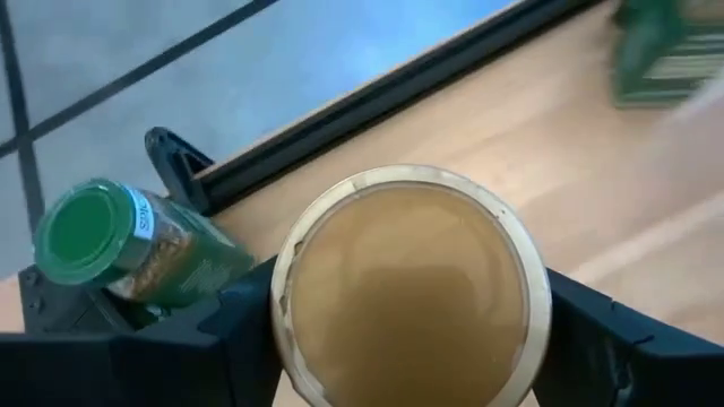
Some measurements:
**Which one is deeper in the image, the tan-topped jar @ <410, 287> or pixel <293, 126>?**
Pixel <293, 126>.

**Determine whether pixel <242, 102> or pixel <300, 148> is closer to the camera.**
Pixel <300, 148> is in front.

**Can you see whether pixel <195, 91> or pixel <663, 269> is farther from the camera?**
Pixel <195, 91>, I'd say.

